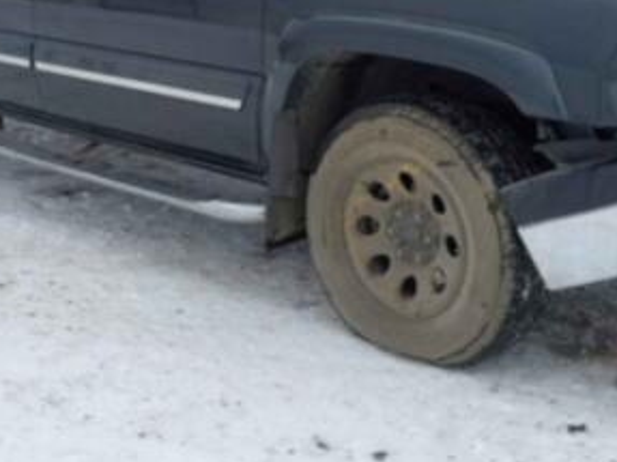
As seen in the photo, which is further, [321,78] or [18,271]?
[18,271]

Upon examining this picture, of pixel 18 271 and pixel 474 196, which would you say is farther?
pixel 18 271

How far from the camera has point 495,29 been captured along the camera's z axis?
9.69ft

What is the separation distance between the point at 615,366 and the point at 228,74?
63.9 inches

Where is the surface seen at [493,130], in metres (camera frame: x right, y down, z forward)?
(0.56, -0.30, 3.23)

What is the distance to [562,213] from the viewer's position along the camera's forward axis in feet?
9.79

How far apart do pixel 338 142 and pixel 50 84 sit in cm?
158

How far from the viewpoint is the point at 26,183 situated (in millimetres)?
5615

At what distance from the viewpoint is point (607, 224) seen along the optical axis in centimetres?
293

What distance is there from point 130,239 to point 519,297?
6.79ft

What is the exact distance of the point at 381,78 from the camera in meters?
3.62

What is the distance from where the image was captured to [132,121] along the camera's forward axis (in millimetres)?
4230

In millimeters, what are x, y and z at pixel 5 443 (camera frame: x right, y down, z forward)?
(-816, 569, 3019)

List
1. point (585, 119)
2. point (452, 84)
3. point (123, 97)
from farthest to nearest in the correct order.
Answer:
point (123, 97), point (452, 84), point (585, 119)

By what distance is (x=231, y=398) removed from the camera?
330 centimetres

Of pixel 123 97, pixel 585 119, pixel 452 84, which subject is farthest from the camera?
pixel 123 97

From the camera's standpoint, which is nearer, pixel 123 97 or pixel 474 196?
pixel 474 196

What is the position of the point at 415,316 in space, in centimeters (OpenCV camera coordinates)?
(34, 27, 345)

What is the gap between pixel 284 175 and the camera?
12.0ft

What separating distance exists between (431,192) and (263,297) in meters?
1.03

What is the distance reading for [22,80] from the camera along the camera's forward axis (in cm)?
464

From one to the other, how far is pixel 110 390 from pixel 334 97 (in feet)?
3.90

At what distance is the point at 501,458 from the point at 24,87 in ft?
8.92
